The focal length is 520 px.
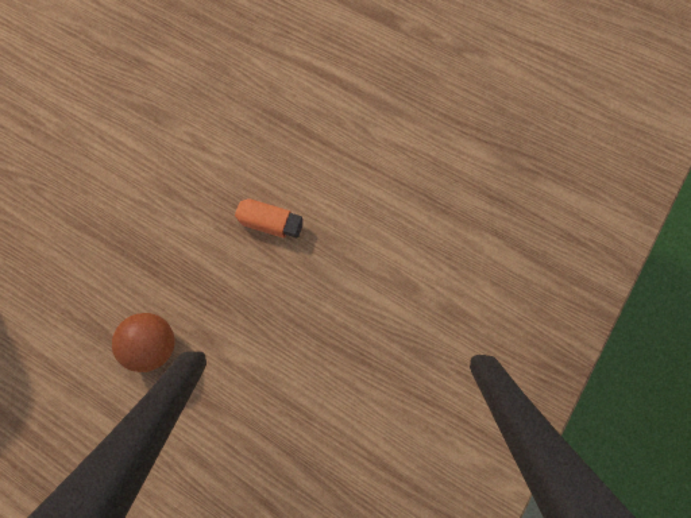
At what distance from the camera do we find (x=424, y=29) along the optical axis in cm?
46.8

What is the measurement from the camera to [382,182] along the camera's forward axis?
429 millimetres

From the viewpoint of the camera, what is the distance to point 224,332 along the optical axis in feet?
1.312

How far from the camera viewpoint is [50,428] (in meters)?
0.386

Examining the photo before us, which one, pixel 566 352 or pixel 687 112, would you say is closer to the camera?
pixel 566 352

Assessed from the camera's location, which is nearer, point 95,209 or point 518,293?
point 518,293

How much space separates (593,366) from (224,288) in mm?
284

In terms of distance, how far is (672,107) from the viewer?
436 mm

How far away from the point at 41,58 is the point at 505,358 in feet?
1.582

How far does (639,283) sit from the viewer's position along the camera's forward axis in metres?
1.099

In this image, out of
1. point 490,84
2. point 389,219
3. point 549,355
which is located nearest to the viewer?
point 549,355

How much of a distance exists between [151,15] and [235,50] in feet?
0.298

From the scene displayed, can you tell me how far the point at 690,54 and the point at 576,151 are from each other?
140 millimetres

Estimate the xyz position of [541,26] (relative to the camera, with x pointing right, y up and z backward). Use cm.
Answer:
(17.5, 20.8, -46.4)

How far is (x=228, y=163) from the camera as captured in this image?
439mm

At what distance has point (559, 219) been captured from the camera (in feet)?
1.357

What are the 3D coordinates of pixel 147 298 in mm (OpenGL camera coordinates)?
(-156, -31, -410)
